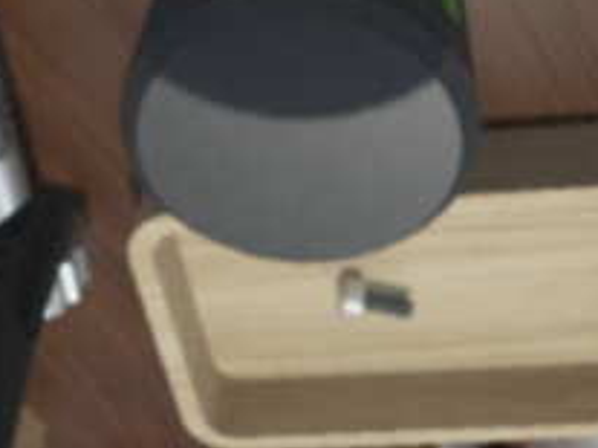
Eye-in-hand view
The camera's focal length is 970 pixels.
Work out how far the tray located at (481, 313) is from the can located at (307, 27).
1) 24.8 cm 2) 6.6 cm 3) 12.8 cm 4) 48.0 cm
1)
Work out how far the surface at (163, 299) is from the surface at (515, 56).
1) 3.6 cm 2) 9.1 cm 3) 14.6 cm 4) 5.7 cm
3)
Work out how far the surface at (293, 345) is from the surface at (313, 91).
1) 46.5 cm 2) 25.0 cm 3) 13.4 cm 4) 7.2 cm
2)
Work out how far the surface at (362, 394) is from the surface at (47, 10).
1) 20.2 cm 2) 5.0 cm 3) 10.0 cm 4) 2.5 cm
1)
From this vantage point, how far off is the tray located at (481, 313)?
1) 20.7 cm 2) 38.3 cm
2)
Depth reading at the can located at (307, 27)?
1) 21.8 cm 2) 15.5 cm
2)
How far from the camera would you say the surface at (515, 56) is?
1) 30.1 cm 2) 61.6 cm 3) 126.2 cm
1)
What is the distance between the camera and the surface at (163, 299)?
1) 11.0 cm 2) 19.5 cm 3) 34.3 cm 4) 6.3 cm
3)
